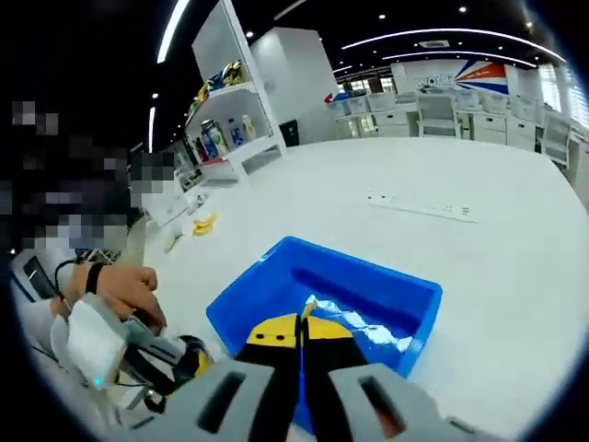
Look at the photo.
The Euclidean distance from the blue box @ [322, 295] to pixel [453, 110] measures 84 inches.
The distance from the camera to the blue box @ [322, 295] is 10 inches.
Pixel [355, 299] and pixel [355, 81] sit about 261 inches from each other.
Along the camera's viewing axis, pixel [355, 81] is 189 inches out.
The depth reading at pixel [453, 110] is 50 inches.
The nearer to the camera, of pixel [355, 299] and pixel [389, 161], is pixel [355, 299].
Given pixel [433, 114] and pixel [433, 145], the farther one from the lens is pixel [433, 114].
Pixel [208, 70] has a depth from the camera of 42 inches.
